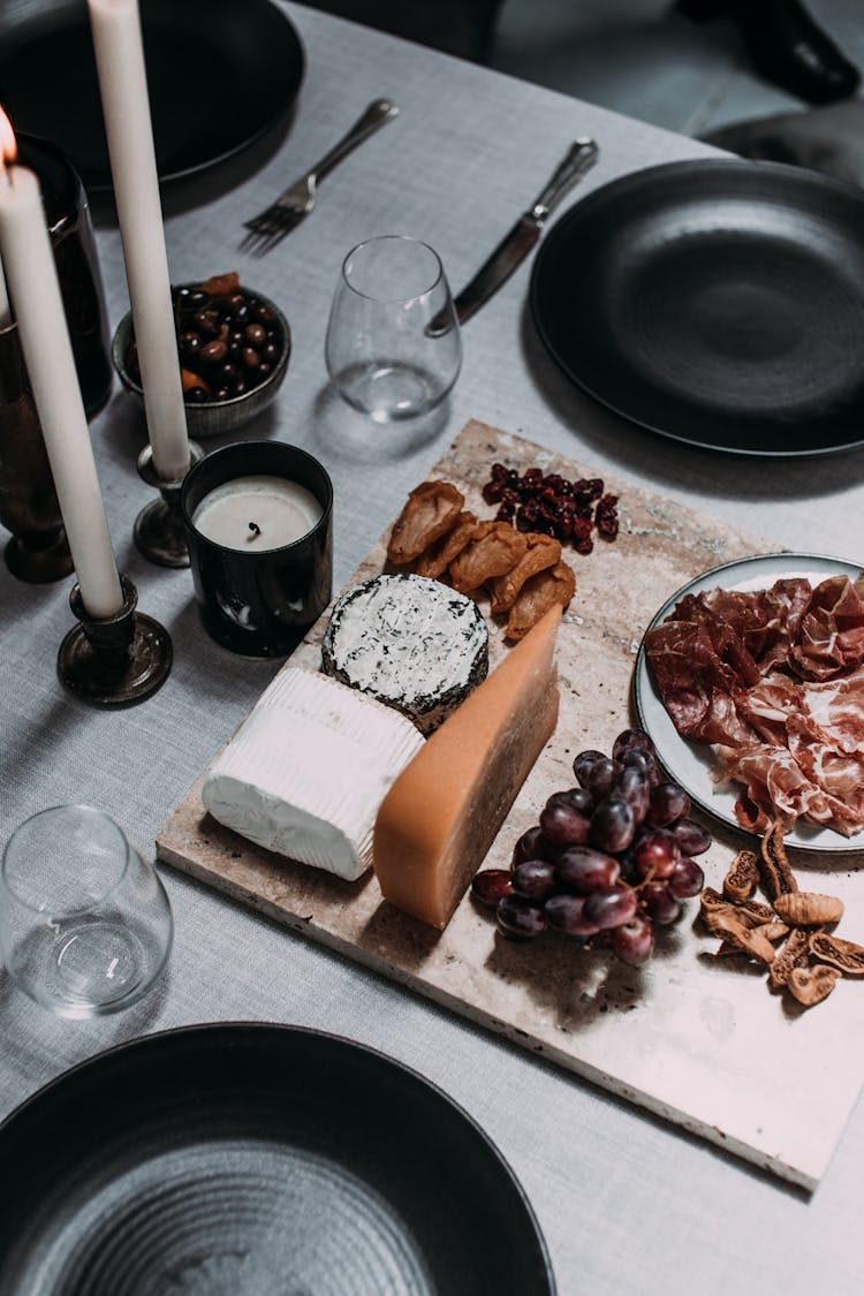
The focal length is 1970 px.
Ignore everything else; how wide is the hard cheese wedge located at [465, 781] (centimetres)?

about 5.5 centimetres

Ignore everything else; how wide is the silver knife (centimetres)?

about 1.8 centimetres

Ignore everything else; how wide is the herb-crusted cheese round (centimetres)?

about 9.4 centimetres

